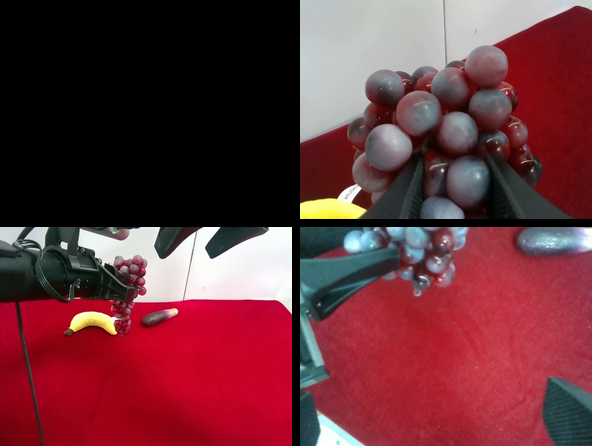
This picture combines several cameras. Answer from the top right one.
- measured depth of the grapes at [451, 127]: 10.8 centimetres.
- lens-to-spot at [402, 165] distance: 10.5 centimetres.
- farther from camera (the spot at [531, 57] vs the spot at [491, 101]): The spot at [531, 57].
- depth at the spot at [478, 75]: 11.3 centimetres.
